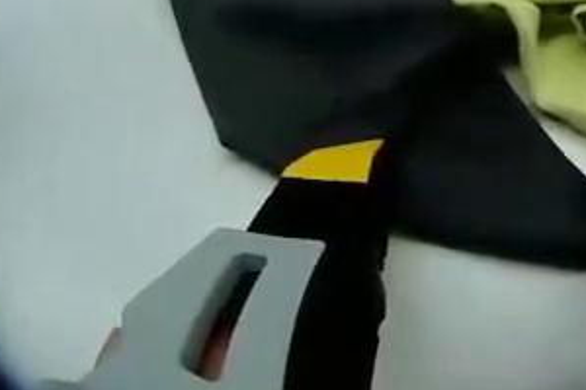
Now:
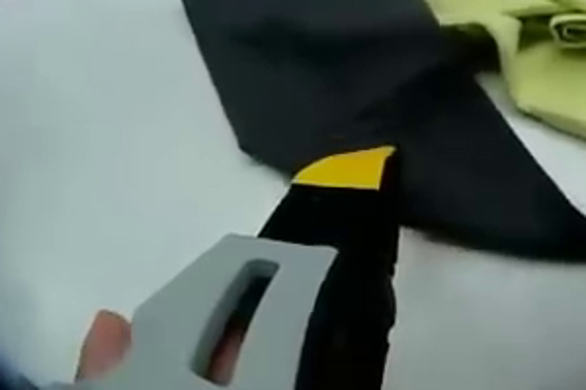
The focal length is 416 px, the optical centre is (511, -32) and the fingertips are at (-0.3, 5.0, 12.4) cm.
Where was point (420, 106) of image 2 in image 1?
[429, 101]
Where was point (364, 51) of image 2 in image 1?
[362, 40]
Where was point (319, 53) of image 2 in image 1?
[311, 41]
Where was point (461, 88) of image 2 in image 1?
[474, 82]
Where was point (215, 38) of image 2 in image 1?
[199, 20]
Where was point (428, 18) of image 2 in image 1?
[438, 1]
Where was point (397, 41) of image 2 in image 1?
[399, 29]
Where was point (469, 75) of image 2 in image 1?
[489, 67]
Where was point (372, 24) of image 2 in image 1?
[373, 6]
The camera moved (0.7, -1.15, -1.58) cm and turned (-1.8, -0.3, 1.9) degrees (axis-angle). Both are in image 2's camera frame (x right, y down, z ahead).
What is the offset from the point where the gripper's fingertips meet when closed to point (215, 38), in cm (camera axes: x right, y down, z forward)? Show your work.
Same point in image 1: (199, 20)
Lens distortion: too large to triangulate
Estimated depth ≈ 16.7 cm
Right of the camera ≈ -14.7 cm
Down from the camera ≈ 3.5 cm
Offset = (right, down, depth) − fingertips = (-14.7, 3.5, 16.7) − (-0.3, 5.0, 12.4) = (-14.4, -1.5, 4.3) cm
Between the fingers? no
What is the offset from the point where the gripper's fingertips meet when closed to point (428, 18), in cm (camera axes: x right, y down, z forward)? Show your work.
Same point in image 1: (438, 1)
Lens distortion: small
Without the rotation = (438, 1) rotated by (1.8, 0.3, -1.9) degrees = (441, -10)
Parallax in y = -10 − 18 = -28 px
Pixels from centre = -10 − (-32) = 22 px
Depth = (focal length × move down − pixels from centre × move ahead) / parallax = (416 × (-1.15) − 22 × (-1.58)) / (-28) = (-478.4 − (-34.76)) / (-28) = -443.64 / (-28) = 15.8 cm
Right of the camera = (x − centre x) × depth / focal length = (428 − 511) × 15.8 / 416 = -3.2 cm
Down from the camera = (y − centre y) × depth / focal length = (18 − (-32)) × 15.8 / 416 = 1.9 cm
Offset = (right, down, depth) − fingertips = (-3.2, 1.9, 15.8) − (-0.3, 5.0, 12.4) = (-2.9, -3.1, 3.4) cm
Between the fingers? no
